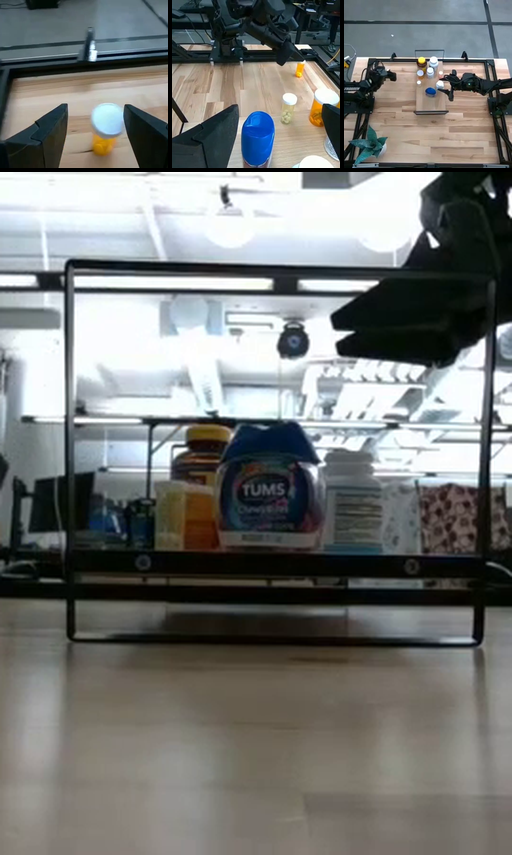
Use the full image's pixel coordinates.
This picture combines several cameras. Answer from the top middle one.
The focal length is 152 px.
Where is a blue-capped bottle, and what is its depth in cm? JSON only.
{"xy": [258, 135], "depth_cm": 17.2}
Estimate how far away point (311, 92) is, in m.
0.469
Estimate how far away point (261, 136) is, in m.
0.171
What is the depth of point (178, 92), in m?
0.429
